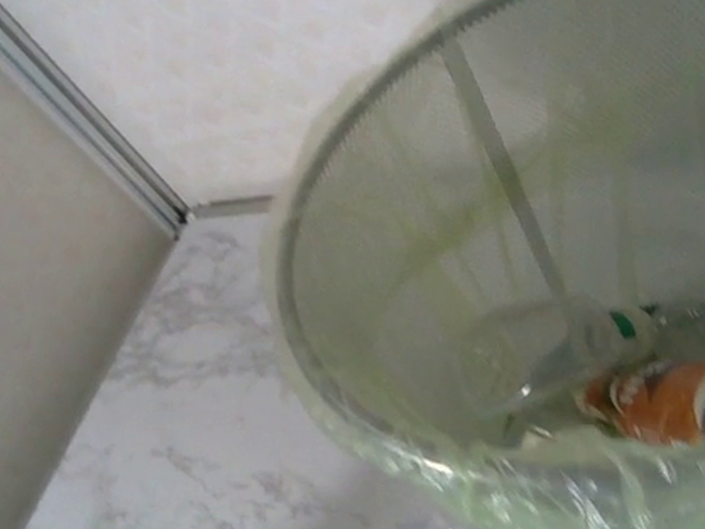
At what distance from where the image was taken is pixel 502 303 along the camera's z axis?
0.458 meters

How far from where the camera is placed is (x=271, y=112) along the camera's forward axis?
2.462 feet

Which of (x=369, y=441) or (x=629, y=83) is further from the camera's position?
(x=629, y=83)

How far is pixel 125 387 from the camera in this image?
2.481ft

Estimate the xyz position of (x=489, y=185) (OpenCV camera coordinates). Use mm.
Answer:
(80, -46, 406)

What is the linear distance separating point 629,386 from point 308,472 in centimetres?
28.6

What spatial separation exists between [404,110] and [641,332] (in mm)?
255

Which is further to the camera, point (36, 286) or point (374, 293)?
point (36, 286)

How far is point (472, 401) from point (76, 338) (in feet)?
1.962

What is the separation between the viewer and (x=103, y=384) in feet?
2.560

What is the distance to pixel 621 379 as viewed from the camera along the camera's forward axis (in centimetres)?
41.7

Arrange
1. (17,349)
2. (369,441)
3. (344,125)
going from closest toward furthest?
(369,441) → (344,125) → (17,349)

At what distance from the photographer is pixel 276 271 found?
29.8 centimetres

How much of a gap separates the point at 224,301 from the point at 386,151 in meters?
0.453

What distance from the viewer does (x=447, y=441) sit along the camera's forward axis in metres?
0.206

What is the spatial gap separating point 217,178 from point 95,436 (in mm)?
370

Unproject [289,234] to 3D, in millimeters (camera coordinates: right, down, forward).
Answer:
(-30, -14, 312)

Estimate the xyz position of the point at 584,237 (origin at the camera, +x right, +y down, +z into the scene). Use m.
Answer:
(0.151, -0.017, 0.449)

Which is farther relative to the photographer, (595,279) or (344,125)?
(595,279)

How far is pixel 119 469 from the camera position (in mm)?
677

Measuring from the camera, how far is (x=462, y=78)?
1.194 ft

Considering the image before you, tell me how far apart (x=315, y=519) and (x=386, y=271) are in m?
0.268

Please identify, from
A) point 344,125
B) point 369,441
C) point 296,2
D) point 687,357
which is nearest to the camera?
point 369,441
